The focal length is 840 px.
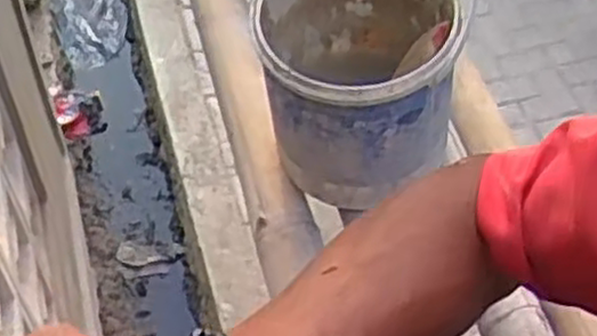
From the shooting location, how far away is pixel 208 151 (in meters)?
2.454

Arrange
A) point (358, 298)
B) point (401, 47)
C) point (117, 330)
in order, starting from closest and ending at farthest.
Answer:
point (358, 298)
point (401, 47)
point (117, 330)

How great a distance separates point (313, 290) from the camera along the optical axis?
1.219 feet

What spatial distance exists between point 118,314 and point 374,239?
2154 millimetres

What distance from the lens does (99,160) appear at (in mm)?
2690

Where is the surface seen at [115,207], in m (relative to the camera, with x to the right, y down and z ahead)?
(-0.563, 0.121, 2.593)

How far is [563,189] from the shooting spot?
37.9cm

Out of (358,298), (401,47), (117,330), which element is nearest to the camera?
(358,298)

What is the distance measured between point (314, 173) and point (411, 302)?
0.380 meters

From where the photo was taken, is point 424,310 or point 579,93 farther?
point 579,93

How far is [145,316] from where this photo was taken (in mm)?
2476

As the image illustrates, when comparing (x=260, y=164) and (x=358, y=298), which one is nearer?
(x=358, y=298)

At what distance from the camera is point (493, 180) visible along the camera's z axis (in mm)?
408

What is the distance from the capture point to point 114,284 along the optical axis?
8.085 feet

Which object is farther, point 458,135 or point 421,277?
point 458,135

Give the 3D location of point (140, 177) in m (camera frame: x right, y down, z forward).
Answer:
(-0.498, 0.030, 2.656)

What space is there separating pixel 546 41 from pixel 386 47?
1845 millimetres

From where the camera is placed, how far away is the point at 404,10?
0.767m

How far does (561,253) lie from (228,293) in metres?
1.869

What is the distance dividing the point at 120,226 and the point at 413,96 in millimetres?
2024

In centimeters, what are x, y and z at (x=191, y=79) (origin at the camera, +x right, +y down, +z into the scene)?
(-32.2, -26.6, 251.9)

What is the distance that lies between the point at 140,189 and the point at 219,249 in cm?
51.5

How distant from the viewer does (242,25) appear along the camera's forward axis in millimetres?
922
